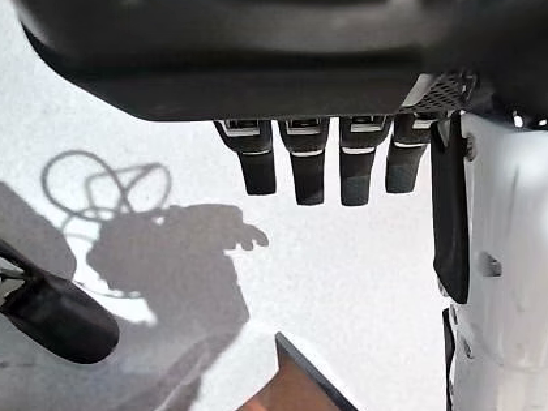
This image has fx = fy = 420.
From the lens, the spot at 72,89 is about 51.9 centimetres away.
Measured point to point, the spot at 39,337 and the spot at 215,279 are 18.5 centimetres apart.
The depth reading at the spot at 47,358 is 45.8 centimetres.
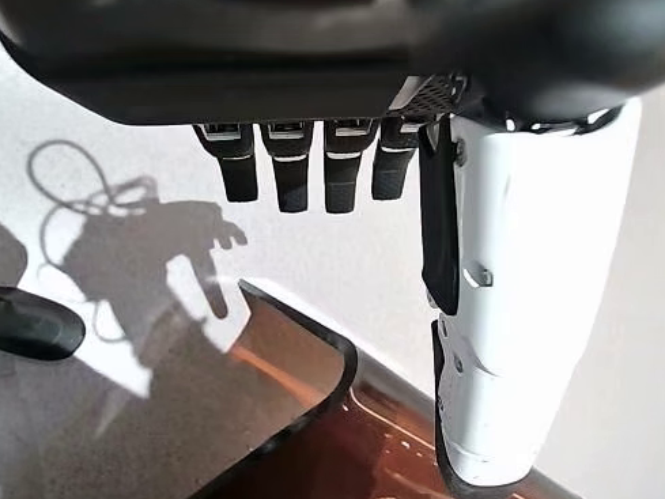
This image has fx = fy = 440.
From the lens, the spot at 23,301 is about 42.3 centimetres away.
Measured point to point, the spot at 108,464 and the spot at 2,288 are 22.1 centimetres apart.
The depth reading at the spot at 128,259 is 51.0 centimetres.
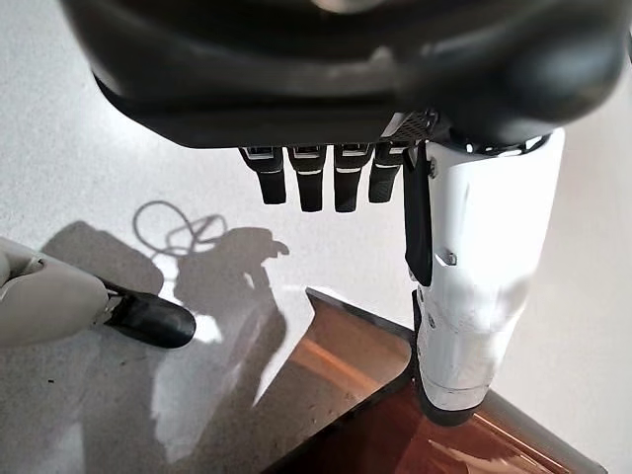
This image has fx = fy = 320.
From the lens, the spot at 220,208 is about 53.8 centimetres away.
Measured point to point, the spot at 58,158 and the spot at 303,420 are 54.6 centimetres apart.
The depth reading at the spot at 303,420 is 51.4 centimetres.
